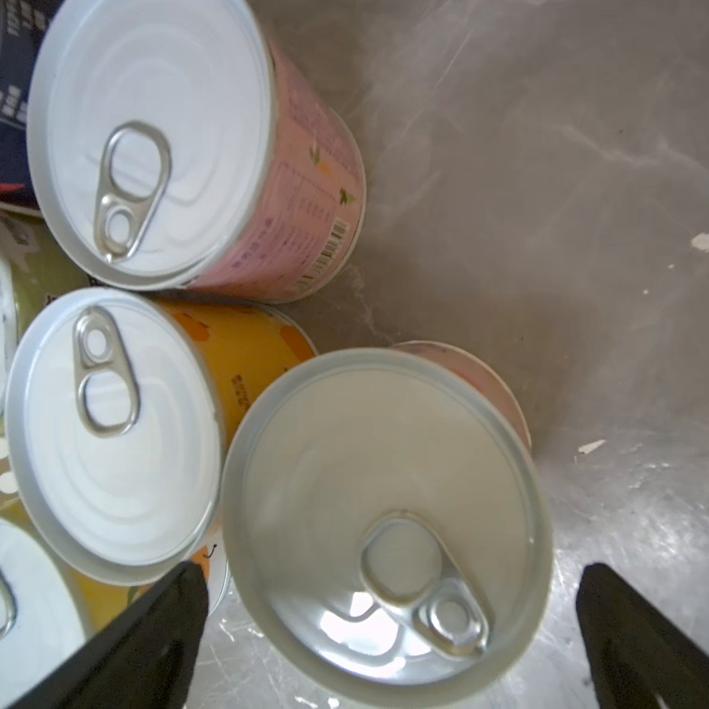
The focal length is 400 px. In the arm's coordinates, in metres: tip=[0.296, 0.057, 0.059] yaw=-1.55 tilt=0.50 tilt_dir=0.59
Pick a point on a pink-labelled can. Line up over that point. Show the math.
Pink-labelled can: pixel (388, 523)
Where the gripper would land: (386, 585)
Offset right in the image ≈ 0.002 m
Offset up in the image ≈ 0.017 m
Image right, in the arm's axes = (cos(yaw), sin(yaw)) = (cos(-1.55), sin(-1.55)) = (0.021, -1.000)
Image up, in the arm's axes = (-sin(yaw), cos(yaw)) = (1.000, 0.021)
Move = offset right × image right + offset up × image up = 0.002 × (0.021, -1.000) + 0.017 × (1.000, 0.021) = (0.017, -0.002) m
Target = tip + move = (0.296, 0.057) + (0.017, -0.002) = (0.313, 0.055) m
Length of the move = √(0.017² + (-0.002)²) = 0.017 m
Lined up before the move (within 0.02 m)? 0.017 < 0.02, so yes
